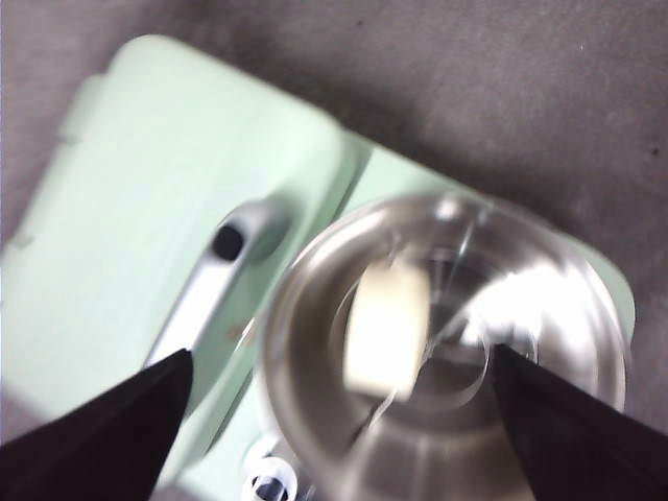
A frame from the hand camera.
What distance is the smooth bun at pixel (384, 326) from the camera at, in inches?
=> The camera is 8.3 in from the smooth bun at pixel (384, 326).
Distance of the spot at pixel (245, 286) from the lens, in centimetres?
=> It's 26.1 cm away.
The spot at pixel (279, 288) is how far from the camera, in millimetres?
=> 206 mm.
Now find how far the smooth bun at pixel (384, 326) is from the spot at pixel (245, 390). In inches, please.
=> Roughly 5.3 in in a straight line.
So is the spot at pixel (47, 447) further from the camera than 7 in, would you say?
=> no
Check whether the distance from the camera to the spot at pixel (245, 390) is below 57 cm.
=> yes
